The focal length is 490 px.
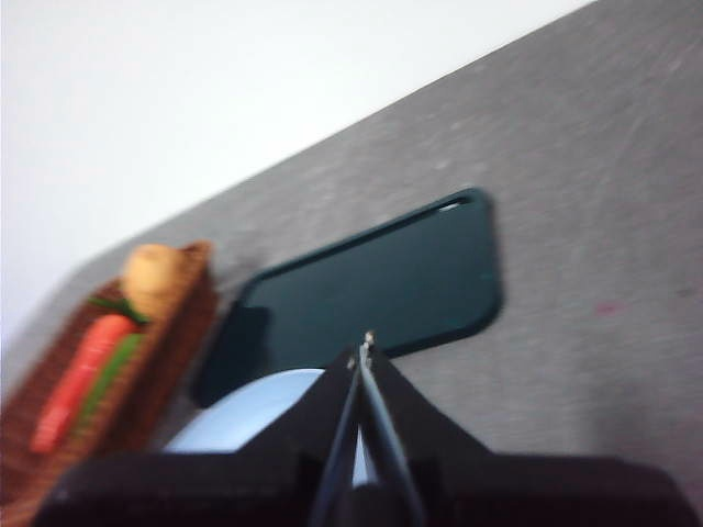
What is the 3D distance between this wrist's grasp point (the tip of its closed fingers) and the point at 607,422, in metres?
0.151

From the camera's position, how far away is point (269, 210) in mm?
667

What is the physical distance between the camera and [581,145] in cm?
39.2

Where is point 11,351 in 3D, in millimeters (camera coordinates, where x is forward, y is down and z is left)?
(808, 147, 568)

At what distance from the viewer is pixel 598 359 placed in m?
0.246

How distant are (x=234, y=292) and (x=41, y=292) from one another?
0.760 metres

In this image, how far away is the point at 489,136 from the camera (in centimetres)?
48.7

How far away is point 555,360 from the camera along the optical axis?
0.258 meters

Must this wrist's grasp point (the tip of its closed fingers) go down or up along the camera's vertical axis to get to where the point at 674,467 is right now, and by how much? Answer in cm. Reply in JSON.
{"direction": "down", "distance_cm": 5.0}

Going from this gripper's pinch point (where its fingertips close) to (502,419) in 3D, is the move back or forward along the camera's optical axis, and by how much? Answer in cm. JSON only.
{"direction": "forward", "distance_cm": 12.4}

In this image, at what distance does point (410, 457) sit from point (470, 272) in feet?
0.898

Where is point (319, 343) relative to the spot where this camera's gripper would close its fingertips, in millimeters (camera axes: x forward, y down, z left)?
(250, 32, 32)

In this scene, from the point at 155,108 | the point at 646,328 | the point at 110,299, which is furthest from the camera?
the point at 155,108

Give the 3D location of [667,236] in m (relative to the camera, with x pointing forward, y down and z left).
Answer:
(0.280, -0.014, -0.172)

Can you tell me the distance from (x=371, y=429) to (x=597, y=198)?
0.946 ft

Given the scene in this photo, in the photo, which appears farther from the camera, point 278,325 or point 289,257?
point 289,257

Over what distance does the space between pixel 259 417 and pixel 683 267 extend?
26.4cm

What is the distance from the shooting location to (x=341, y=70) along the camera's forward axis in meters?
0.709

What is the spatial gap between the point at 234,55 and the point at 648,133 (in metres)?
0.565

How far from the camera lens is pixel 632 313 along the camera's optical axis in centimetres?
25.5

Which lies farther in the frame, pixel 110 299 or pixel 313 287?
pixel 110 299

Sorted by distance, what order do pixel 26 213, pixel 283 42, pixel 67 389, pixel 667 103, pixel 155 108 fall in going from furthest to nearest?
pixel 26 213 → pixel 155 108 → pixel 283 42 → pixel 67 389 → pixel 667 103

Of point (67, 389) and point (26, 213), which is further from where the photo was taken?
point (26, 213)

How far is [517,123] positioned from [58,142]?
75.2cm

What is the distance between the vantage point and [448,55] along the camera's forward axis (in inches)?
26.81

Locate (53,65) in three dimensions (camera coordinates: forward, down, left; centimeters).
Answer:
(75.5, -30.0, 46.7)

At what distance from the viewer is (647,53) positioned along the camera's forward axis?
44.5cm
